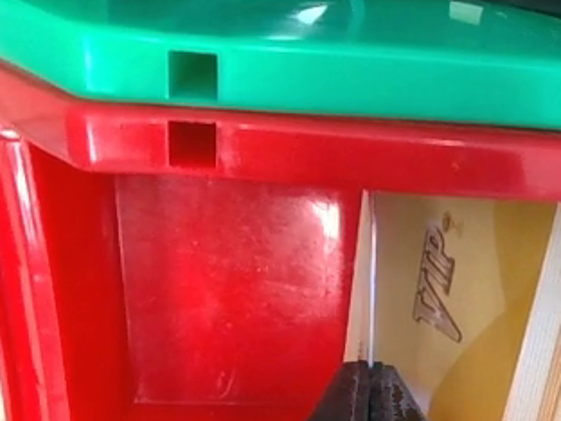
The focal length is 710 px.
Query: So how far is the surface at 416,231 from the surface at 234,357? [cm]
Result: 7.0 centimetres.
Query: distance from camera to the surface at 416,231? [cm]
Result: 17.7 centimetres.
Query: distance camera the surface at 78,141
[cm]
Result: 11.0 centimetres.
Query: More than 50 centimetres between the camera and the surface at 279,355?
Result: No.
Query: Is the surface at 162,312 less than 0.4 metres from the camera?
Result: Yes.
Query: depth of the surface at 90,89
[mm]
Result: 107 millimetres.
